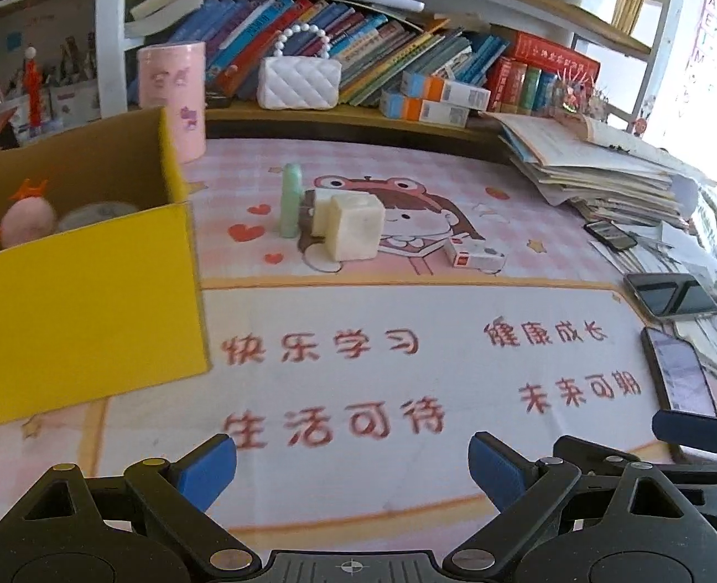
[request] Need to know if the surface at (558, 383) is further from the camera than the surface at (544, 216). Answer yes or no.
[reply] No.
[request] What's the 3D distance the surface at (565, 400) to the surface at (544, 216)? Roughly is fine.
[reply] 330 mm.
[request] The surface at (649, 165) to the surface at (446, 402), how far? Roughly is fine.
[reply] 532 mm.
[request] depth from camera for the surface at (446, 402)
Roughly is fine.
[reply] 255 mm.
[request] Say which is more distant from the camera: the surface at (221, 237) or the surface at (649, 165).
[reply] The surface at (649, 165).
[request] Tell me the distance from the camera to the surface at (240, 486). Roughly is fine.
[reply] 191 mm.
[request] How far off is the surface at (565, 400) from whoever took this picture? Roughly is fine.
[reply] 271 mm.
